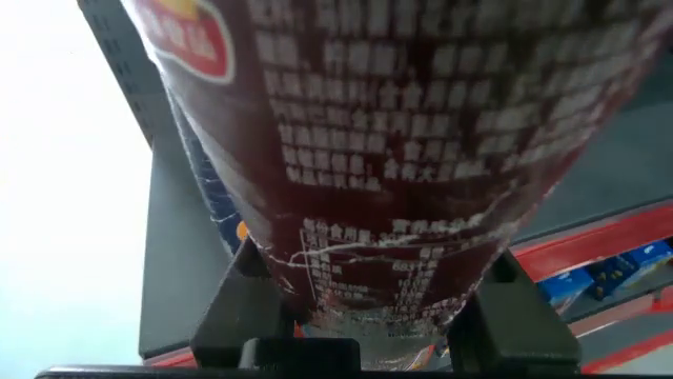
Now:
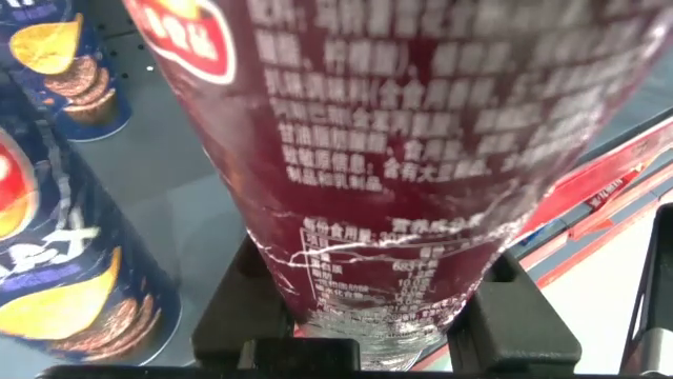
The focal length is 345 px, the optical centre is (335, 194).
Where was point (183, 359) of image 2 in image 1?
hidden
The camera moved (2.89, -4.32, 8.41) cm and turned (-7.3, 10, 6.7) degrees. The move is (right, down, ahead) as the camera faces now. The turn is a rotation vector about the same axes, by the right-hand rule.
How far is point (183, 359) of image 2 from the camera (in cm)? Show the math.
Same point in image 1: hidden, so can't triangulate
Estimated depth ~ 19.7 cm
